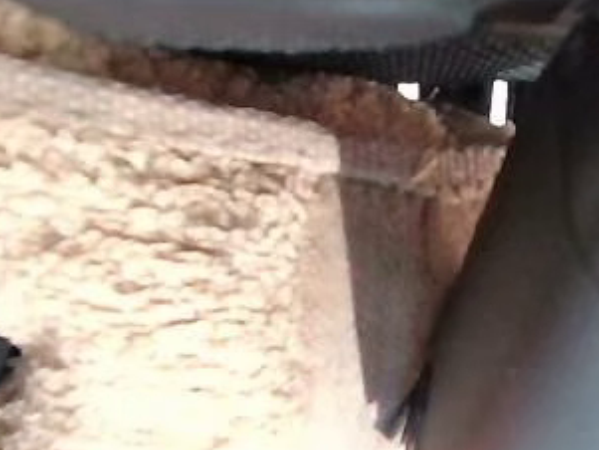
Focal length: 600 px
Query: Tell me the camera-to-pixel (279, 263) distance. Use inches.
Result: 3.1
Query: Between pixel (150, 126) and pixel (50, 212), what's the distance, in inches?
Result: 0.6
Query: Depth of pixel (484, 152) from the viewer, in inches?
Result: 3.4
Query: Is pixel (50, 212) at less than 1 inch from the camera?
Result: no
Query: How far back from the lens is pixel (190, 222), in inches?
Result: 3.0
